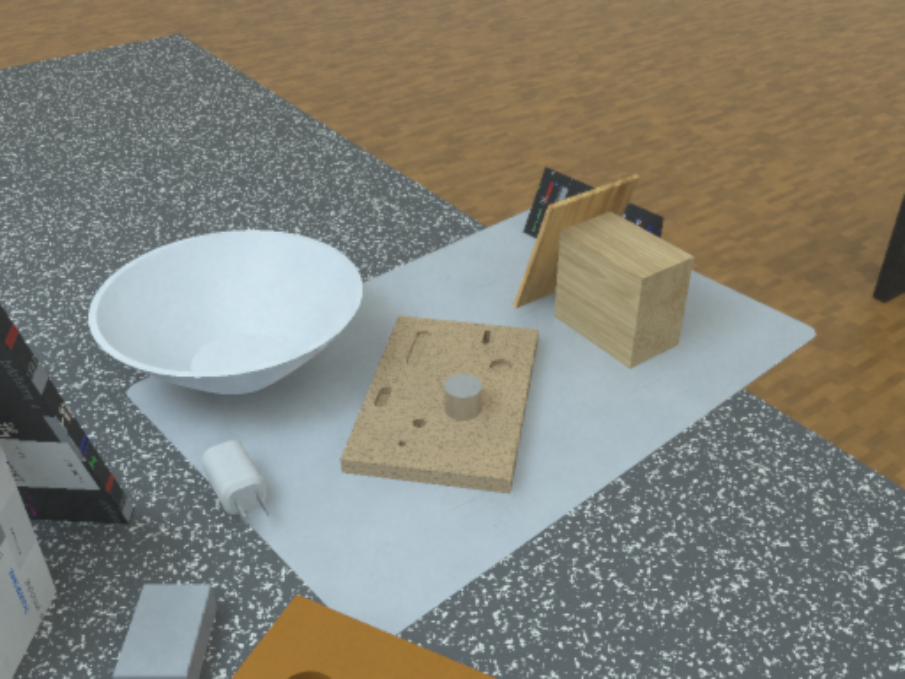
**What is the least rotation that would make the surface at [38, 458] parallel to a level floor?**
72 degrees

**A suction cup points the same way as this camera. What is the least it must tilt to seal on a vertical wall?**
36 degrees

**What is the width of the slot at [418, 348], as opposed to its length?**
10 mm

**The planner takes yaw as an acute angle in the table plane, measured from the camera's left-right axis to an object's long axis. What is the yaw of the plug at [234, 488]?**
59 degrees

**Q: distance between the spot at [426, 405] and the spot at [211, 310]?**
184 mm

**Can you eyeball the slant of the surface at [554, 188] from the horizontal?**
66 degrees

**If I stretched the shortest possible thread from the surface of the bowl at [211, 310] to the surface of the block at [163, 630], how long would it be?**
124 mm

